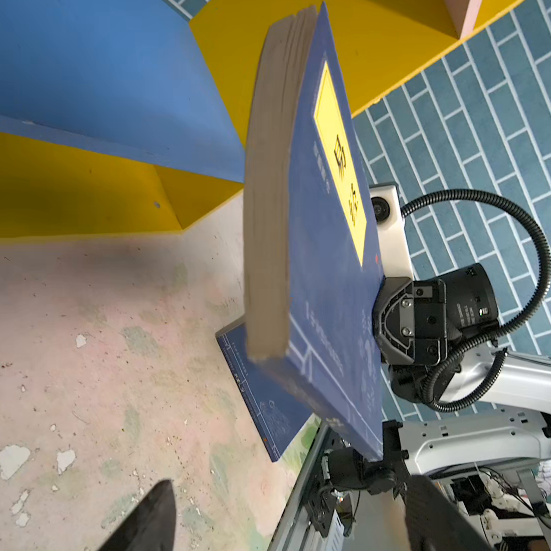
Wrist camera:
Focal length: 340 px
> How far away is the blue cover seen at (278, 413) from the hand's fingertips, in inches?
17.2
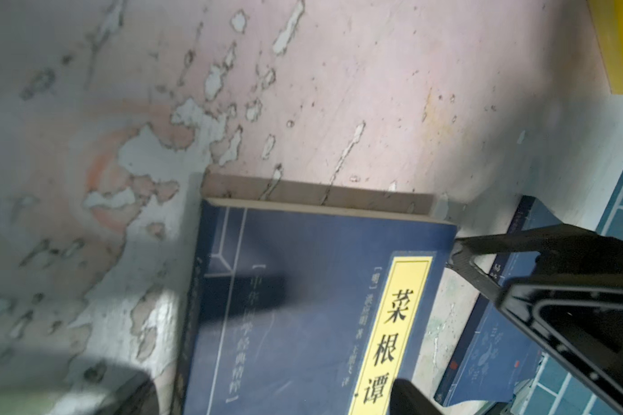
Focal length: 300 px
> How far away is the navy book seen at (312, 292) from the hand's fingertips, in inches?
1.3
